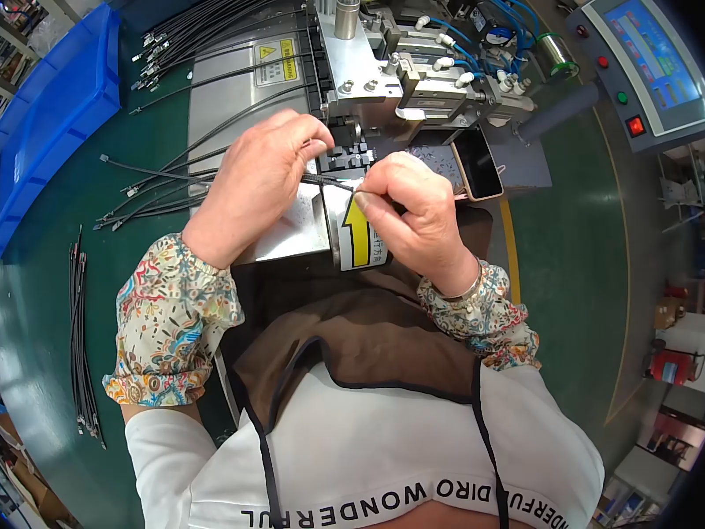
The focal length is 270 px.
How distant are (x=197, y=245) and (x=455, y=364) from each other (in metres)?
0.230

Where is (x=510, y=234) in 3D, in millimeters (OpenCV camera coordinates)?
(803, -146, 1203)

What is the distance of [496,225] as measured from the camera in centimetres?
120.8

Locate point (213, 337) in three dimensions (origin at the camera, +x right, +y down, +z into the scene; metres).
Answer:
(-0.152, 0.082, 0.265)

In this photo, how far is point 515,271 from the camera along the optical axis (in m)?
1.228

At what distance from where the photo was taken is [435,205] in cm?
18.8

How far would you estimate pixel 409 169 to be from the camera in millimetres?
195

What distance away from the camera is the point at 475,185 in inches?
26.94

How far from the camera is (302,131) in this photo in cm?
17.9

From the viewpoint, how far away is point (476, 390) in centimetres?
18.8

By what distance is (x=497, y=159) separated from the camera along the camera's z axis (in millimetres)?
431

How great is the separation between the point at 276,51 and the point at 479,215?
0.540m

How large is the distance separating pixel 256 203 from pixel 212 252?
48 mm

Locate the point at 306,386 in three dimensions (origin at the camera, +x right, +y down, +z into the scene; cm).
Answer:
(-3.6, 10.0, 20.4)

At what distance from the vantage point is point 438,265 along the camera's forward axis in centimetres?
21.4
